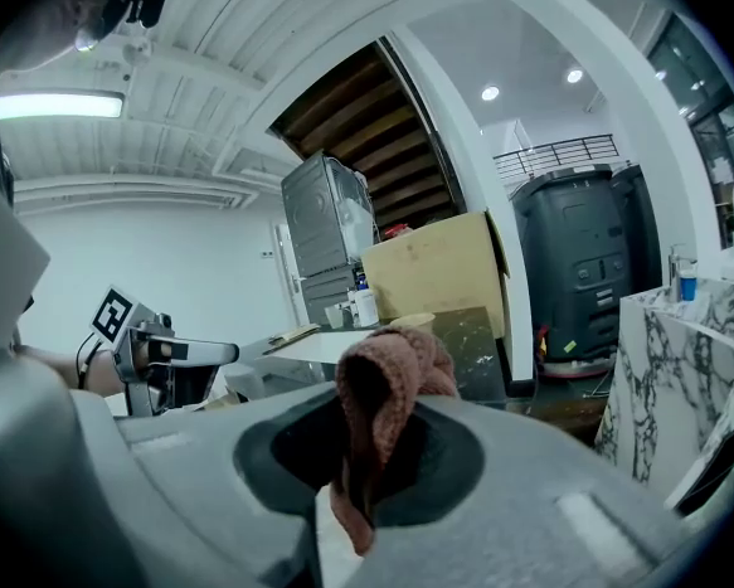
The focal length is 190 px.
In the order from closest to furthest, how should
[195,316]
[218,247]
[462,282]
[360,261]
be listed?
1. [462,282]
2. [360,261]
3. [195,316]
4. [218,247]

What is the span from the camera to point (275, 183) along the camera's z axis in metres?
2.219

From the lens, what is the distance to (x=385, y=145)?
1.726 m

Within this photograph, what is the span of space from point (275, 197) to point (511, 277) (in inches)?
133.68

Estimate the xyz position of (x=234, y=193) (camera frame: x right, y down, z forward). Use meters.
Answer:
(-1.756, -1.348, 2.039)

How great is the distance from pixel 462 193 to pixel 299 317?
3.044 meters

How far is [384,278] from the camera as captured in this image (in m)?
0.808

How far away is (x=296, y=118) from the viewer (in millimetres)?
1401

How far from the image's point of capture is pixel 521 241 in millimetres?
885

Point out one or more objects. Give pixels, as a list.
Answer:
- cloth [387, 389]

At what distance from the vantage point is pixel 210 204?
6.461ft

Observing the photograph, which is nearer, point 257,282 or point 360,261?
point 360,261

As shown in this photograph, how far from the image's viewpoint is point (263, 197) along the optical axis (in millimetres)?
2664

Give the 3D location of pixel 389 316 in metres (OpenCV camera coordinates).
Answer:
(0.101, 0.101, 0.841)

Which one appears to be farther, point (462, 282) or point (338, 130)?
point (338, 130)

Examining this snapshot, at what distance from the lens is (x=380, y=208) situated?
7.898 feet

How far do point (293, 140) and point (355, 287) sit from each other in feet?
6.448

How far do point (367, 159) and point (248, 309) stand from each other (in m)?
2.435
